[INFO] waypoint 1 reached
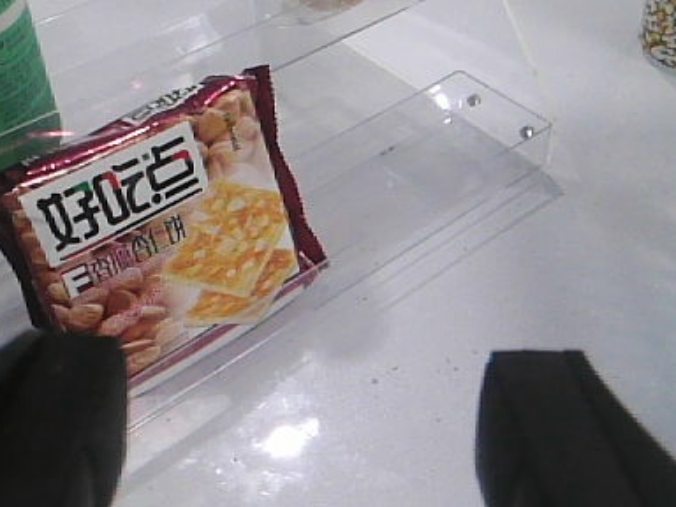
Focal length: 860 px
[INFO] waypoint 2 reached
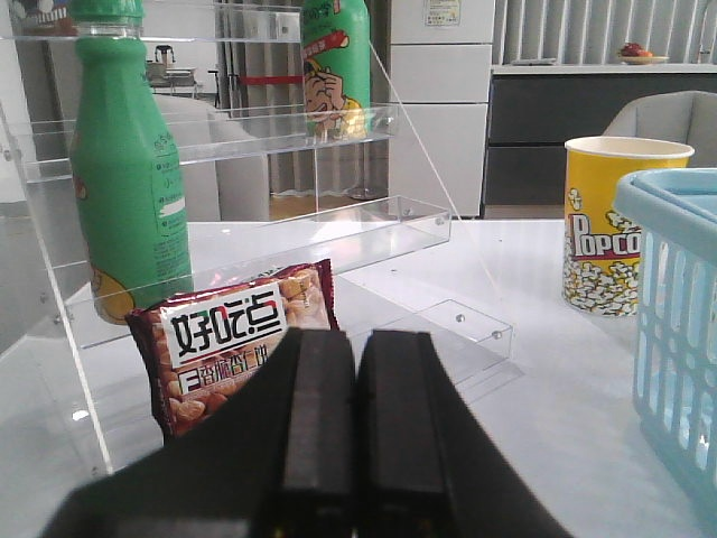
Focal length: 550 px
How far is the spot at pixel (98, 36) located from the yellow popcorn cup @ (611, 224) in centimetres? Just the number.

47.5

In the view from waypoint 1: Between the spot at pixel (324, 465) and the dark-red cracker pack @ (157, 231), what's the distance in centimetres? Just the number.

13.0

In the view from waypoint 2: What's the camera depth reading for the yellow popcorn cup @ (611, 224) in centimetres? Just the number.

55.2

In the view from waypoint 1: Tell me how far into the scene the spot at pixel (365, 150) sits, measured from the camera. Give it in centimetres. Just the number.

55.4

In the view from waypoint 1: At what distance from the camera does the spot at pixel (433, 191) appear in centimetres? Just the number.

52.5

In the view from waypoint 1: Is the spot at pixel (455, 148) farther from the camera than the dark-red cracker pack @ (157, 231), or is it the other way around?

spot at pixel (455, 148)

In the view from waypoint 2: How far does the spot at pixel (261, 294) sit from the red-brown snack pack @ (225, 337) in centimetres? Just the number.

3.7

